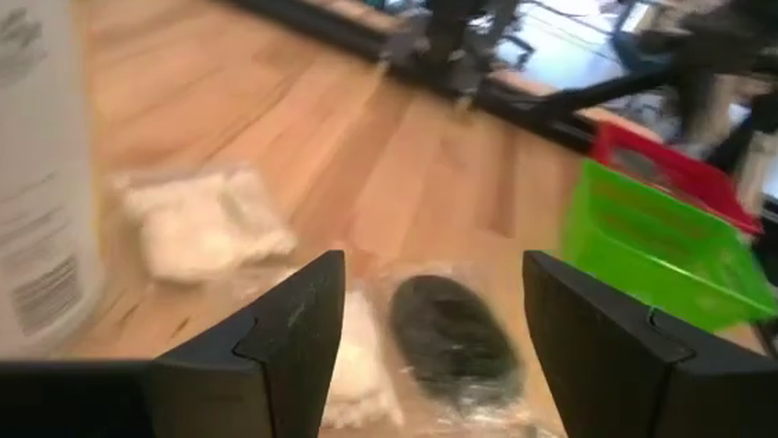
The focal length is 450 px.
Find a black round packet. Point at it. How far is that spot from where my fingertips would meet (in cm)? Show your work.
Where the fingertips would meet: pixel (441, 271), depth ≈ 11.0 cm
Black round packet: pixel (454, 341), depth ≈ 28.0 cm
Forward = object depth - fingertip depth = 28.0 - 11.0 = 17.0 cm
Right of the fingertips ≈ 2.4 cm
Down from the fingertips ≈ 7.4 cm
Total distance = √(forward² + right² + down²) = √(17.0² + 2.4² + 7.4²) = 18.7 cm
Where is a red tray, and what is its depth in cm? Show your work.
Location: (626, 151)
Edges: (596, 136), (739, 204)
Span in pixels = √((739 - 596)² + (204 - 136)²) = 158 px
Actual span ≈ 15.8 cm
Depth = focal length · actual span / span in pixels = 450 · 15.8 / 158 = 45.0 cm
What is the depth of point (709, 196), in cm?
47.7
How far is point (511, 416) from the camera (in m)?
0.257
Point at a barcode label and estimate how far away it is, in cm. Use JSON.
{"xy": [46, 297], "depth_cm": 18.5}
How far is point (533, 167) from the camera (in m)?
0.492
